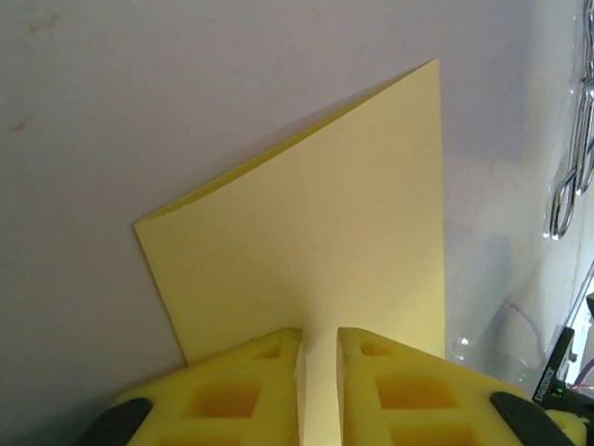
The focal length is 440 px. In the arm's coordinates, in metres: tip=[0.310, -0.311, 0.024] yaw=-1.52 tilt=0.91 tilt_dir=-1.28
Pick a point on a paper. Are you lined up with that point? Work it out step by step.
Paper: pixel (317, 239)
Spot straight below the gripper: (293, 337)
Error right in the image: about 0.008 m
Error up in the image: about 0.021 m
Image right, in the arm's axes = (cos(yaw), sin(yaw)) = (cos(-1.52), sin(-1.52)) = (0.051, -0.999)
Image up, in the arm's axes = (-sin(yaw), cos(yaw)) = (0.999, 0.051)
Move = error right * image right + error up * image up = 0.008 * (0.051, -0.999) + 0.021 * (0.999, 0.051) = (0.021, -0.007) m
Goal = tip + move = (0.310, -0.311) + (0.021, -0.007) = (0.331, -0.318) m
Length of the move = sqrt(0.021^2 + (-0.007)^2) = 0.022 m
Lined up (within 0.02 m)? 0.022 >= 0.02, so no
